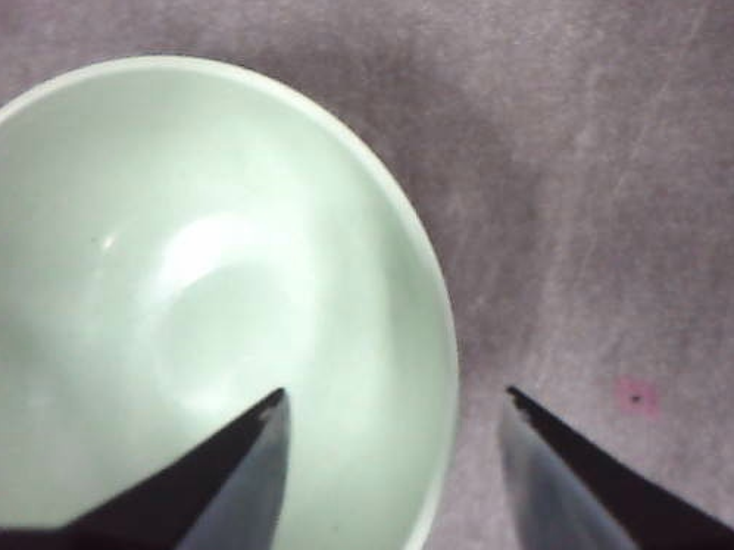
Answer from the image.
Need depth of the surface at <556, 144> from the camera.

17.8 cm

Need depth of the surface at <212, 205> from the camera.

19.5 cm

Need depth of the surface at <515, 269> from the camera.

17.9 cm

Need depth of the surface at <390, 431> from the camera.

16.0 cm

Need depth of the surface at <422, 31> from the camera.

18.9 cm

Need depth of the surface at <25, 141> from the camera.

16.1 cm

